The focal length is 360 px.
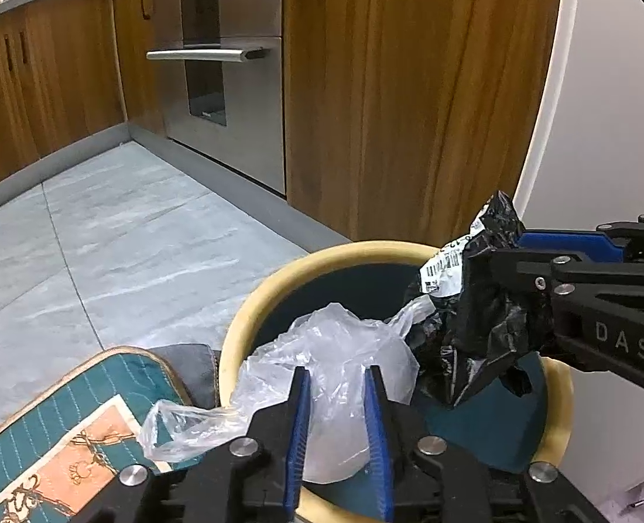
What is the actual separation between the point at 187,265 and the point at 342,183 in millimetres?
371

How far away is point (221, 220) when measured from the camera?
33.10 inches

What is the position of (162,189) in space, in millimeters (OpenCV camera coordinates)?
(-472, -219, 984)

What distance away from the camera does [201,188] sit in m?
0.976

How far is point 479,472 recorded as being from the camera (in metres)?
0.059

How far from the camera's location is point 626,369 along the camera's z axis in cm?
6.0

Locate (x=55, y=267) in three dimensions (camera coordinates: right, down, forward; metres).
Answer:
(-0.662, -0.002, 0.716)

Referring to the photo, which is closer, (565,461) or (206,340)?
(565,461)

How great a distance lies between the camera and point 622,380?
230mm

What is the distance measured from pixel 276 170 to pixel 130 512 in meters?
0.676

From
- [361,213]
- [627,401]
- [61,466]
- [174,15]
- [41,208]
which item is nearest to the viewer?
[61,466]

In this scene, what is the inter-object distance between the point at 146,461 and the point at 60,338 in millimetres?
530

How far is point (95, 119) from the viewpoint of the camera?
3.873ft

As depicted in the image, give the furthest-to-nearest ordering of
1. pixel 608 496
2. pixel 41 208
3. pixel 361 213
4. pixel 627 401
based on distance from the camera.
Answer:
pixel 41 208 > pixel 361 213 > pixel 608 496 > pixel 627 401

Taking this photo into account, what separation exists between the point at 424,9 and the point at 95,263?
0.806 metres

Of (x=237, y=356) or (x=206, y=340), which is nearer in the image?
(x=237, y=356)

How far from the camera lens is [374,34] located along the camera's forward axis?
391 mm

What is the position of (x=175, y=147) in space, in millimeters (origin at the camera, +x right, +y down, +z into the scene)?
(-456, -363, 1022)

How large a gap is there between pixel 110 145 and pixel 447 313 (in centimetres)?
156.6

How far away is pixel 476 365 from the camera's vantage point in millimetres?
150

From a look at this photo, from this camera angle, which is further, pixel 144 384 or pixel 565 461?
pixel 565 461

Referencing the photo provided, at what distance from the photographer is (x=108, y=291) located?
65.5 centimetres

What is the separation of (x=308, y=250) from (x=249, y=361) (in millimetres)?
598
